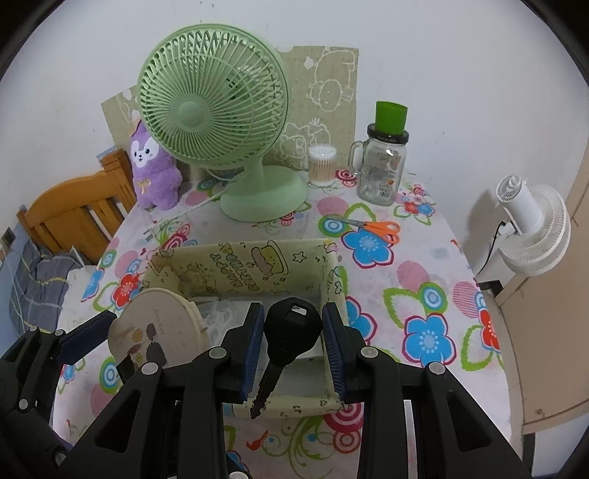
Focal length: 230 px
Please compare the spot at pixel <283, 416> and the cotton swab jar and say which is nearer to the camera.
the spot at pixel <283, 416>
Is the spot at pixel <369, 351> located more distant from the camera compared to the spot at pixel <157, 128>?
no
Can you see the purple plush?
yes
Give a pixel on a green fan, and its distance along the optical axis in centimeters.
<213, 110>, 20.5 cm
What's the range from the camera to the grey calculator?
not in frame
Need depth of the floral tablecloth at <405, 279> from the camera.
about 29.1 cm
